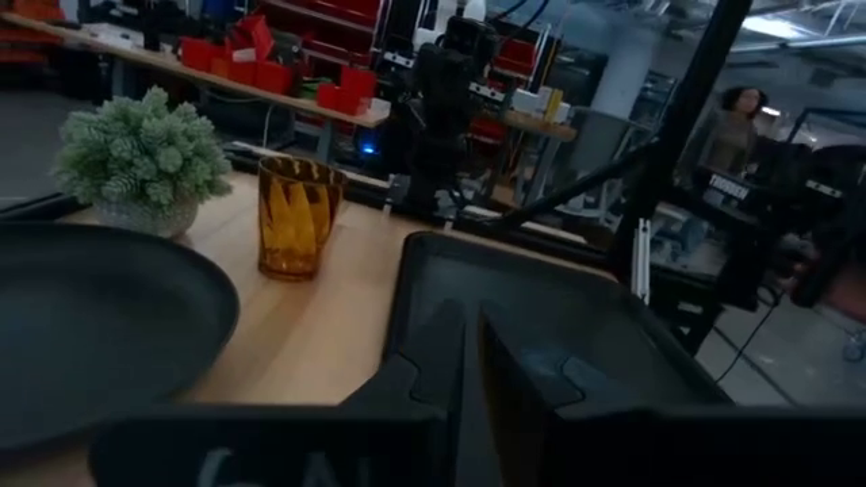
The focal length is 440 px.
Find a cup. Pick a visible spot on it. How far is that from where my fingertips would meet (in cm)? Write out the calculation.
Where the fingertips would meet: at (477, 324), depth ≈ 11.0 cm
Cup: at (302, 187), depth ≈ 41.5 cm
Forward = object depth - fingertip depth = 41.5 - 11.0 = 30.5 cm
Right of the fingertips ≈ -13.7 cm
Down from the fingertips ≈ -7.6 cm
Straight-line distance = √(forward² + right² + down²) = √(30.5² + (-13.7)² + (-7.6)²) = 34.3 cm
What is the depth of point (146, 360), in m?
0.292
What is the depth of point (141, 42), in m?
2.735
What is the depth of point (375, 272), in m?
0.530
